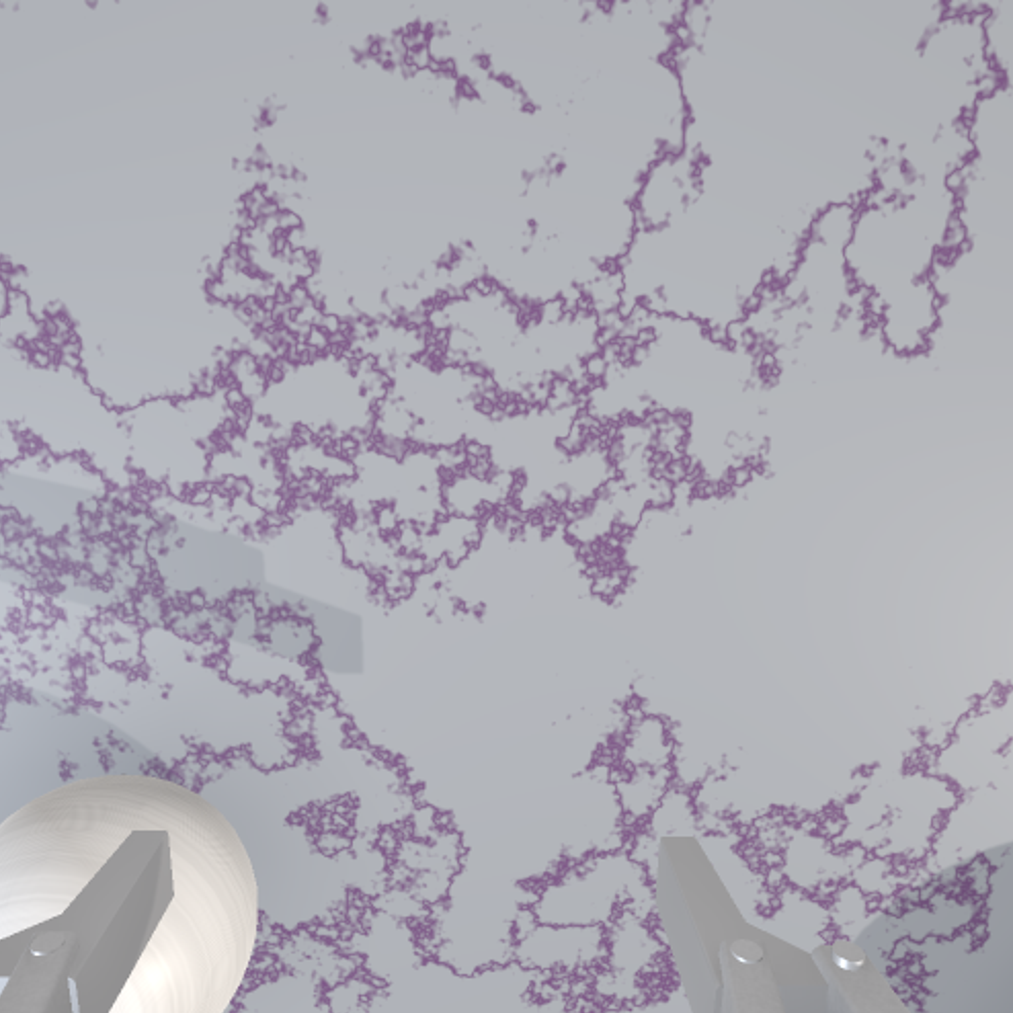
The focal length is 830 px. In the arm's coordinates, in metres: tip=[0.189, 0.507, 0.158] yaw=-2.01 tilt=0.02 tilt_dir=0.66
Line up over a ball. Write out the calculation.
Ball: pixel (185, 940)
Where the gripper would land: (434, 732)
Offset right in the image ≈ -0.048 m
Offset up in the image ≈ -0.023 m
Image right, in the arm's axes = (cos(yaw), sin(yaw)) = (cos(-2.01), sin(-2.01)) = (-0.425, -0.905)
Image up, in the arm's axes = (-sin(yaw), cos(yaw)) = (0.905, -0.425)
Move = offset right × image right + offset up × image up = -0.048 × (-0.425, -0.905) + (-0.023) × (0.905, -0.425) = (0.000, 0.053) m
Goal = tip + move = (0.189, 0.507) + (0.000, 0.053) = (0.189, 0.560) m
Length of the move = √(0.000² + 0.053²) = 0.053 m
Lined up before moving (within 0.02 m)? 0.053 ≥ 0.02, so no
